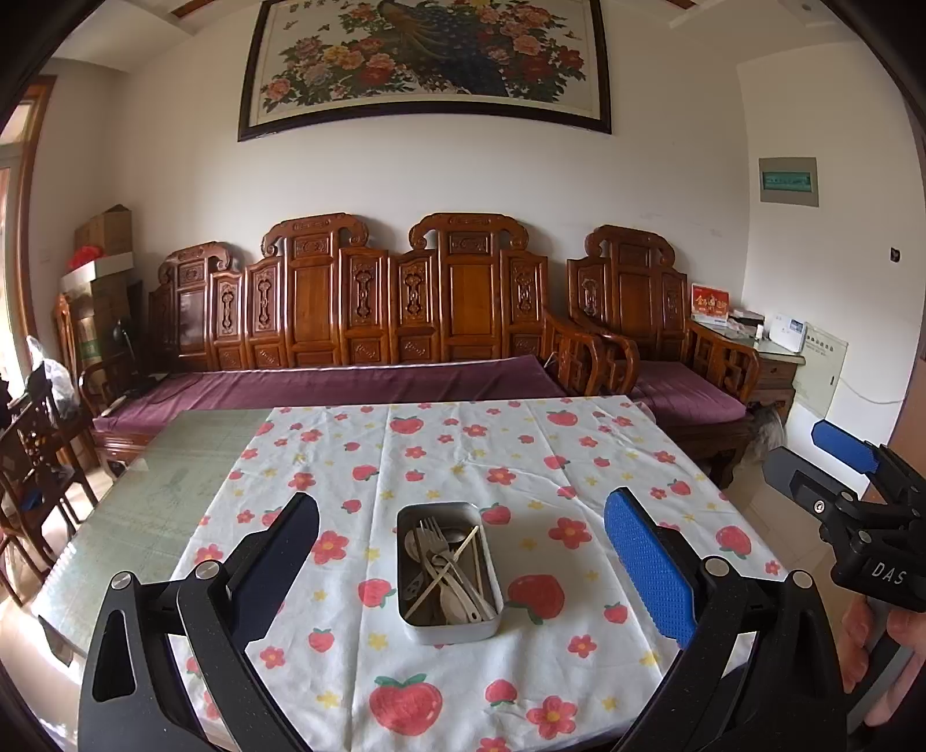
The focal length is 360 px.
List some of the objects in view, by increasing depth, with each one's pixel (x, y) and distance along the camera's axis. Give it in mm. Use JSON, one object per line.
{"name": "strawberry print tablecloth", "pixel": [575, 655], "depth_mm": 330}
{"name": "spoon", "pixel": [454, 612], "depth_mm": 383}
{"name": "metal fork", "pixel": [438, 544], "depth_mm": 485}
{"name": "spoon", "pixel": [454, 537], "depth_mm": 517}
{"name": "purple seat cushion", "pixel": [676, 395], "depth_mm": 1184}
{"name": "purple seat cushion", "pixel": [522, 377], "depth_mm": 1361}
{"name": "wooden sofa", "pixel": [326, 316], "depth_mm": 1472}
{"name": "wooden sofa", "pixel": [627, 290], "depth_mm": 1546}

